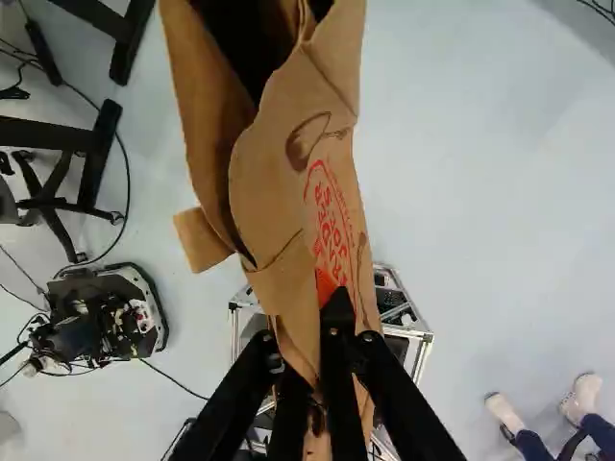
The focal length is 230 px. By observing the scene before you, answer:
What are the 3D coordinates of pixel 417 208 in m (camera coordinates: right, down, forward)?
(0.464, -0.139, 1.048)

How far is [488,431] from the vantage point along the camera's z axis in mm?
1290

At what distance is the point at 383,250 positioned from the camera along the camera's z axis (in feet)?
3.65

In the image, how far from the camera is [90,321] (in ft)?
3.74

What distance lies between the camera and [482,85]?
89.7cm

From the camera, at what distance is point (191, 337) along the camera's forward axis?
1.35 meters

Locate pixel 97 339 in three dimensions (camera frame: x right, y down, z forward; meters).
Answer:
(-1.130, 0.520, 1.161)

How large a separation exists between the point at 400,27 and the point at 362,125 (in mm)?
377

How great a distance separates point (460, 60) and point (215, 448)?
127.3 cm

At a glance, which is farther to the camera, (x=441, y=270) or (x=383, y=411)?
(x=441, y=270)

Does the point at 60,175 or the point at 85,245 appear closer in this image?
the point at 60,175

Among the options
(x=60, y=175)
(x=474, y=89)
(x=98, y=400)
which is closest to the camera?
(x=474, y=89)

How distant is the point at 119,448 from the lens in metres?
1.67

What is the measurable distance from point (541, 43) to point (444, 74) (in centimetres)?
37.7

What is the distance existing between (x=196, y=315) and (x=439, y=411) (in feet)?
4.92

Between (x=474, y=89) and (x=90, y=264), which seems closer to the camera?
(x=474, y=89)

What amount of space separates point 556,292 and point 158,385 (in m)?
2.31

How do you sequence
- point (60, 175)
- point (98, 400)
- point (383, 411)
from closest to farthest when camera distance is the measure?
point (383, 411) < point (60, 175) < point (98, 400)

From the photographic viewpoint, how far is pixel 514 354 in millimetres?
1164

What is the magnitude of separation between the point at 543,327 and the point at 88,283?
2.32 m

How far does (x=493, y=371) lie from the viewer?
1.20m

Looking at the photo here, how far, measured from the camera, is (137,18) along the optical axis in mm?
928

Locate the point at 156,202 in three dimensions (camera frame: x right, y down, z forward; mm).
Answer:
(-820, -191, 1173)
